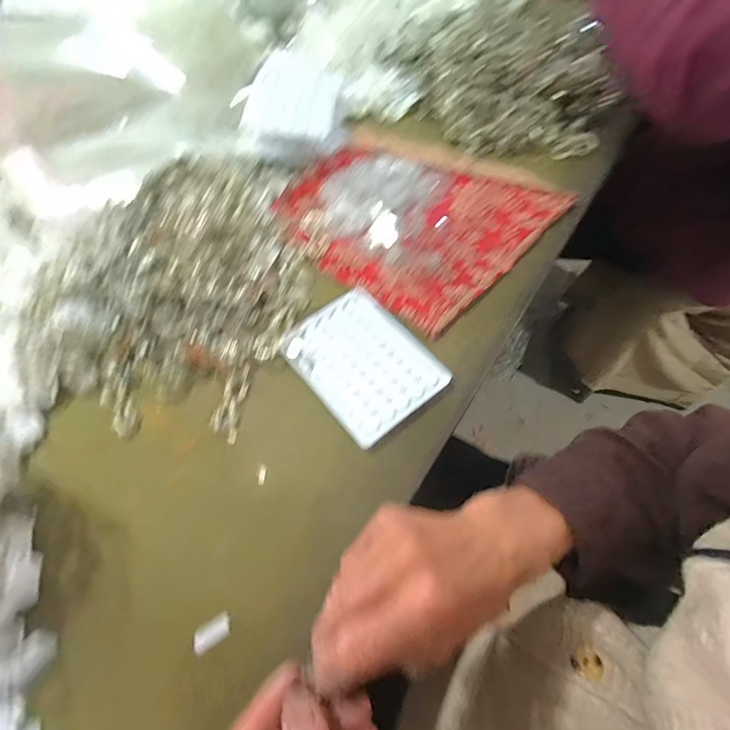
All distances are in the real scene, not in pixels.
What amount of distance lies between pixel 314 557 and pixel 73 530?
18.0cm

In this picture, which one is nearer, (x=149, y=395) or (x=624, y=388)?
(x=149, y=395)

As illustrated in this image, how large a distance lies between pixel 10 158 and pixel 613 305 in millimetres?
1188

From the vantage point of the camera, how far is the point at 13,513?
1.007 ft

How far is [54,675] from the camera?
0.27 m

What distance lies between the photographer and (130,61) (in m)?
0.54

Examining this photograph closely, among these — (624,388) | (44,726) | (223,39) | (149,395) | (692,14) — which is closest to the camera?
(44,726)

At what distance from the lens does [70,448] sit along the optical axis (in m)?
0.35

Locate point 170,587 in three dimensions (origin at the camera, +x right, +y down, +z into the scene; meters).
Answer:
(-0.136, 0.155, 0.303)

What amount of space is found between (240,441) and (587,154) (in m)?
0.49

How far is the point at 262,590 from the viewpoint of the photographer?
0.973 feet

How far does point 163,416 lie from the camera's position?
1.191ft

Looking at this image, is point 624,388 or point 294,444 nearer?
point 294,444

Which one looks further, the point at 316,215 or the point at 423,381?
the point at 316,215

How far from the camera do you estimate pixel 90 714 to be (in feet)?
0.88

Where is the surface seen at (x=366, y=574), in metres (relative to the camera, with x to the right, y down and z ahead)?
(0.001, 0.110, 0.227)

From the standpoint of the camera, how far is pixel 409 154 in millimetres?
501

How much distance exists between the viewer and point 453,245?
0.44 metres

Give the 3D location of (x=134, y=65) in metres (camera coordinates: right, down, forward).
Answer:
(-0.289, -0.376, 0.545)

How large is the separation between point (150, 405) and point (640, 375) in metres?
1.00

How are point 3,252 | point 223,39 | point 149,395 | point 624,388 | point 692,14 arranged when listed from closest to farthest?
point 149,395 < point 3,252 < point 692,14 < point 223,39 < point 624,388

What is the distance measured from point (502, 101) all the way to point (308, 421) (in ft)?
1.51

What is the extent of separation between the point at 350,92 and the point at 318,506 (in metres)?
0.52
